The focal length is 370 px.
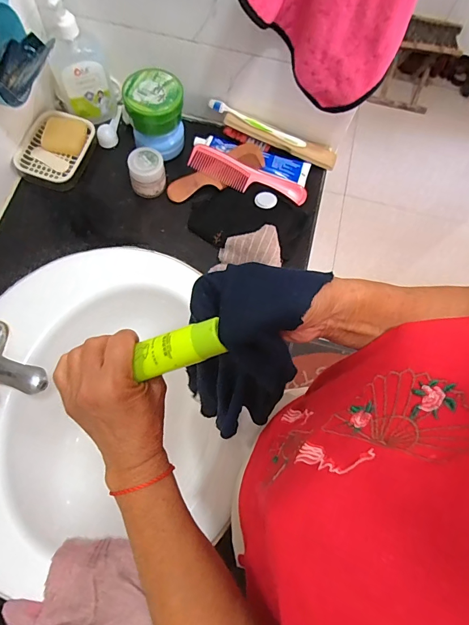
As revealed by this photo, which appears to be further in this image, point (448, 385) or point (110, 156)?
point (110, 156)

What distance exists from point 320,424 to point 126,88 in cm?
58.0

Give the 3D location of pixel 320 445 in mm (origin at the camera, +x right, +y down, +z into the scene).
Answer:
(60, 94, 259)

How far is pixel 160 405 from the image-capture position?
0.999ft

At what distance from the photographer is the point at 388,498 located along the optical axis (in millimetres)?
194

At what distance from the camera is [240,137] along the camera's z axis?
2.238 feet

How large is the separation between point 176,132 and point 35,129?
0.242m

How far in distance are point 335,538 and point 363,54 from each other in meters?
0.565

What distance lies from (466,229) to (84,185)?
1649 mm

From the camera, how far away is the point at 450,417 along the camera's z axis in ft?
0.697

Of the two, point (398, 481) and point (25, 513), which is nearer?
point (398, 481)

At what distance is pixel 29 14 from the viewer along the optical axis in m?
0.587

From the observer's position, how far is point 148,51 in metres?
0.632

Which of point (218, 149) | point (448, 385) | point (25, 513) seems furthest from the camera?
point (218, 149)

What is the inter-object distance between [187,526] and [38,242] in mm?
511

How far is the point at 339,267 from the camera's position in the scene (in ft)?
5.450

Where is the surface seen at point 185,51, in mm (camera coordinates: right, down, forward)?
(-83, -417, 619)

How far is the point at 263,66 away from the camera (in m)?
0.619

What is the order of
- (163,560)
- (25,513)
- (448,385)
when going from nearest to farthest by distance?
(448,385) → (163,560) → (25,513)

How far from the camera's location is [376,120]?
6.138ft

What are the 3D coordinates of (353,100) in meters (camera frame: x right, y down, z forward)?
(0.166, -0.302, 0.566)

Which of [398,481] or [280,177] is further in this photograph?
[280,177]

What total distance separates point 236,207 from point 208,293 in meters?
0.384
